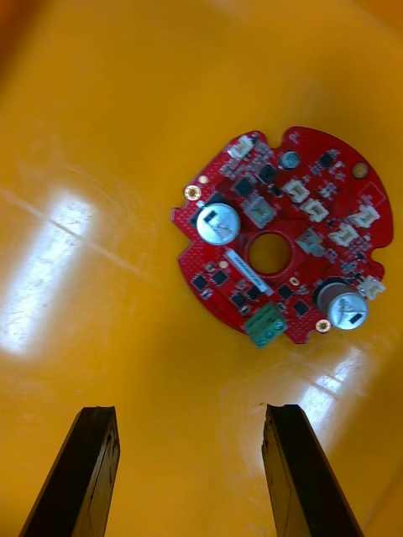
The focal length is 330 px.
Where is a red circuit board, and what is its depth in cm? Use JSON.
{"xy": [336, 187], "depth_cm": 13.5}
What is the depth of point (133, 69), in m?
0.14
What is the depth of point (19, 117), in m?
0.14
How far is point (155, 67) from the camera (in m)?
0.14
